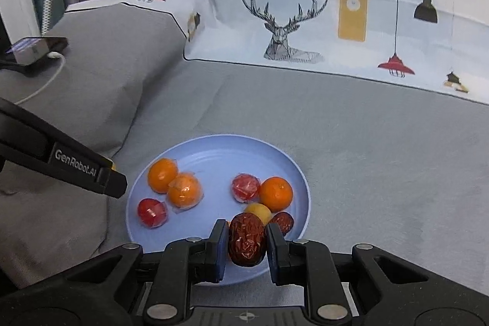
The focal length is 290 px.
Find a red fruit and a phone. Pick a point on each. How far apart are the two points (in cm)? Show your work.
Red fruit: at (152, 214), depth ≈ 29.2 cm
Phone: at (23, 57), depth ≈ 29.7 cm
Gap in the image plane ≈ 29.6 cm
Depth gap = 29.7 - 29.2 = 0.5 cm
Distance = √(gap in the image plane² + depth gap²) = √(29.6² + 0.5²) = 29.6 cm
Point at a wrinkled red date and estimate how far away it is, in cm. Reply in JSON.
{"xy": [247, 238], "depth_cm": 13.1}
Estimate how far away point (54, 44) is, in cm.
31.1
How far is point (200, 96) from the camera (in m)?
0.485
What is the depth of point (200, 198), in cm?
32.2
